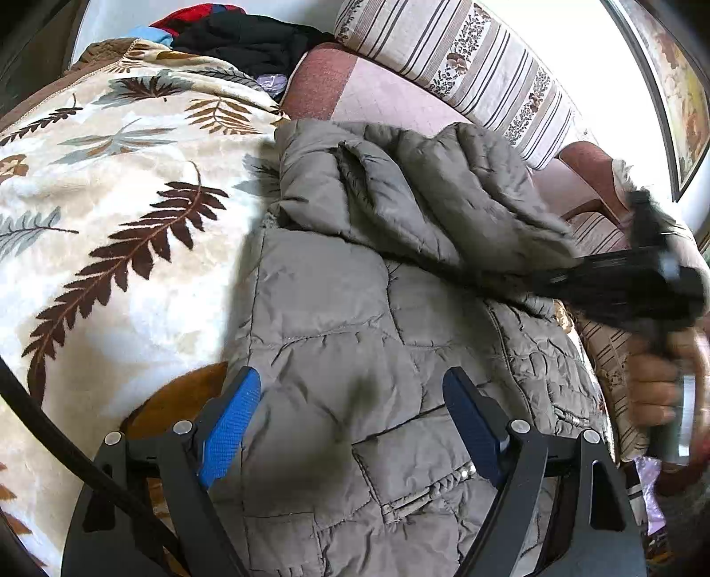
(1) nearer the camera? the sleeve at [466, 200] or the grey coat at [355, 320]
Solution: grey coat
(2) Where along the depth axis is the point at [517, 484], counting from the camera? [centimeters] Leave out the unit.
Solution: 4.6
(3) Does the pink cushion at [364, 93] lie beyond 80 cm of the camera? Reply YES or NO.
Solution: NO
